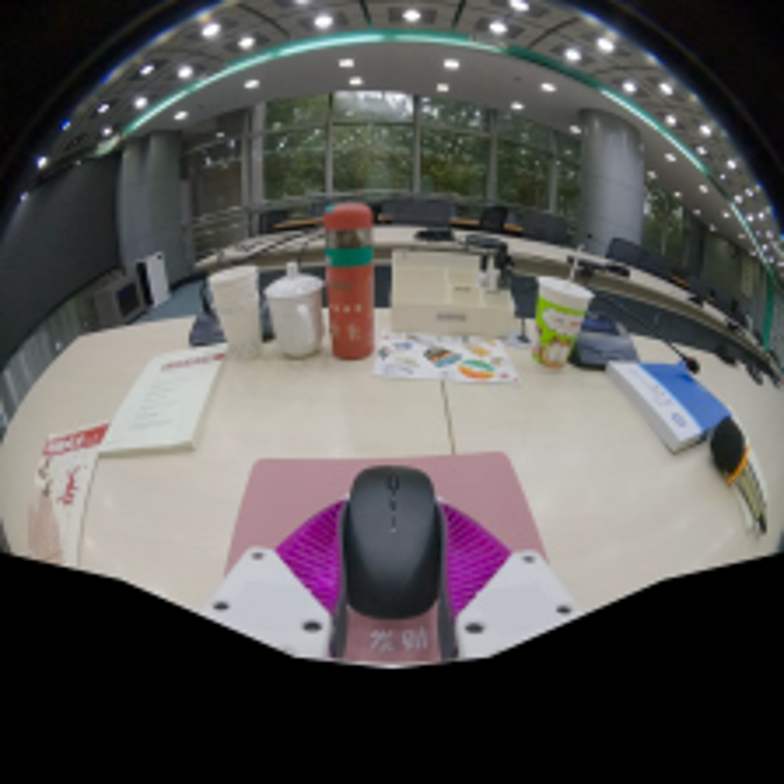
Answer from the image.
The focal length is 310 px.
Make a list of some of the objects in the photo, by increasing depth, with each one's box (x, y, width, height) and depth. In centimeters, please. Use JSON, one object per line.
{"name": "pink mouse pad", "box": [228, 452, 318, 118], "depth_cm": 25.7}
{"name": "white booklet", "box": [102, 343, 126, 112], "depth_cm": 32.9}
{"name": "red thermos bottle", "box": [322, 203, 52, 157], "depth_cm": 35.0}
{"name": "green paper cup", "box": [532, 276, 60, 92], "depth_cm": 37.2}
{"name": "white lidded mug", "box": [266, 262, 60, 95], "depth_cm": 39.3}
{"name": "white paper cup", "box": [217, 294, 45, 66], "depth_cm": 43.1}
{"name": "colorful sticker sheet", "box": [374, 332, 144, 50], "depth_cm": 46.8}
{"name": "beige storage box", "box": [392, 248, 126, 88], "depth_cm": 53.1}

